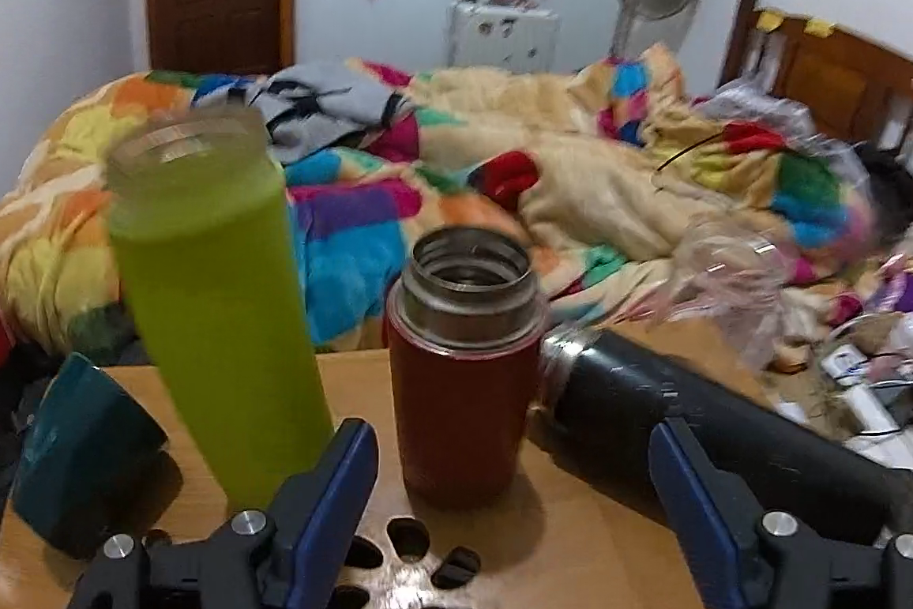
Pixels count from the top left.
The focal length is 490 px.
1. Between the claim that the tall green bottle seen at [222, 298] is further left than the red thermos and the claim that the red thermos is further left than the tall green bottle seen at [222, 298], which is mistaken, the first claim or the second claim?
The second claim
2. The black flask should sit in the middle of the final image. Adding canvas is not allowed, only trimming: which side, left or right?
Left
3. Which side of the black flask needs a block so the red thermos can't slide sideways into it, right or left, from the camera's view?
Left
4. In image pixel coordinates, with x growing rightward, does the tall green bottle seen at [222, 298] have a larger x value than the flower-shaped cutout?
No
